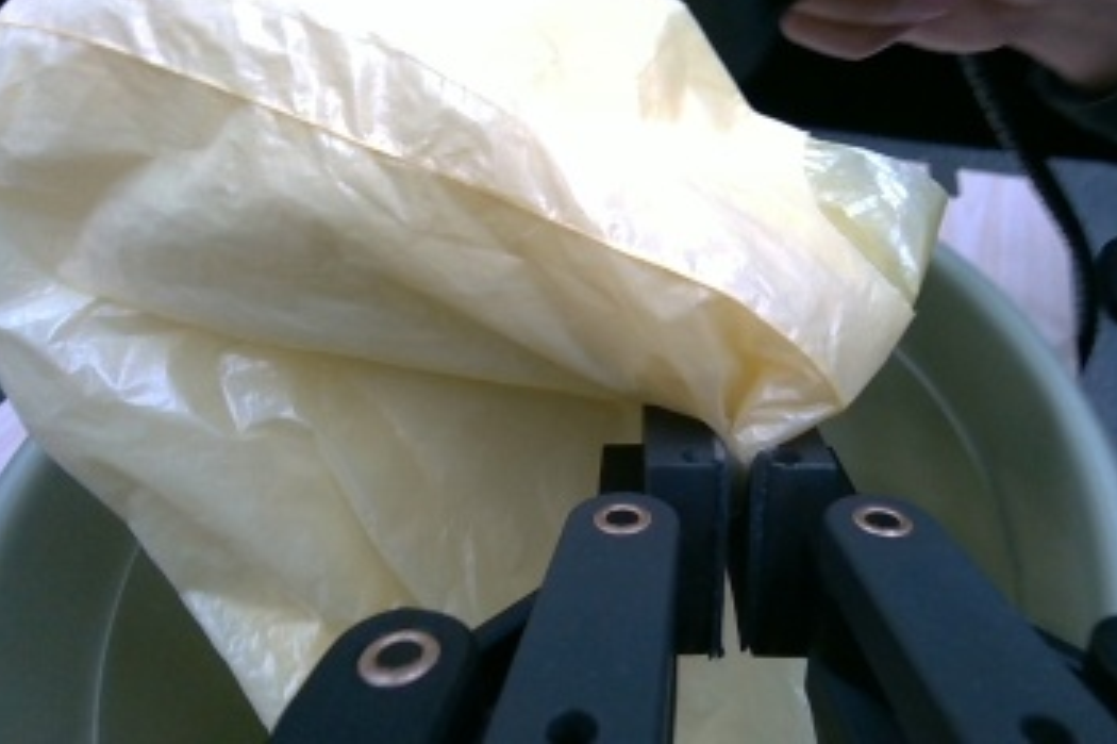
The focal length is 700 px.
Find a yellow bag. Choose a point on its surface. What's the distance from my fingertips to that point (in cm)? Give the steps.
Where the fingertips would meet: at (707, 407), depth ≈ 11.4 cm
Yellow bag: at (400, 221), depth ≈ 8.4 cm
Forward = object depth − fingertip depth = 8.4 − 11.4 = -3.0 cm
Right of the fingertips ≈ -4.0 cm
Down from the fingertips ≈ -2.4 cm
Straight-line distance = √(forward² + right² + down²) = √((-3.0)² + (-4.0)² + (-2.4)²) = 5.5 cm
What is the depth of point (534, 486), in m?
0.123
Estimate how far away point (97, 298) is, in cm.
9.4
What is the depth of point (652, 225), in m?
0.085
